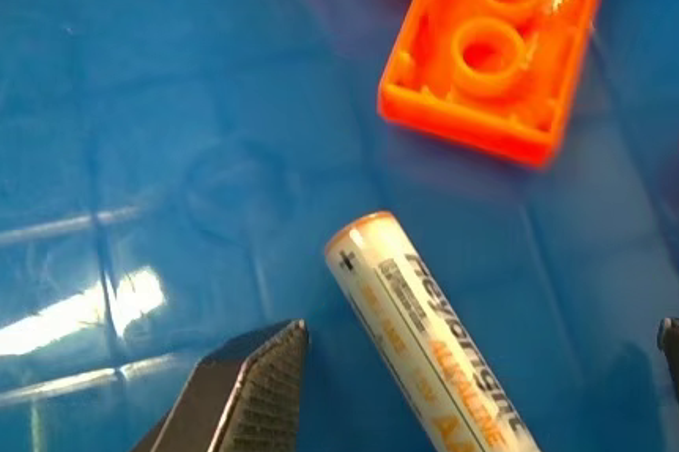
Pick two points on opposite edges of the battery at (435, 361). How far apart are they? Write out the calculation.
Physical size ~ 1.3 cm
Edge pixels: (399, 384), (471, 340)
Apparent size = sqrt((471 - 399)**2 + (384 - 340)**2) = 84 px
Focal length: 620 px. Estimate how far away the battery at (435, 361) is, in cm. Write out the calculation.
Distance = focal length * physical size / apparent size = 620 * 1.3 / 84 = 9.6 cm
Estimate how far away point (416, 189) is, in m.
0.12
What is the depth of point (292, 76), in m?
0.12
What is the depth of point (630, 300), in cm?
11.3
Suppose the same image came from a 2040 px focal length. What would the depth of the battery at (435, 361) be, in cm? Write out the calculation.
Distance = focal length * physical size / apparent size = 2040 * 1.3 / 84 = 31.6 cm
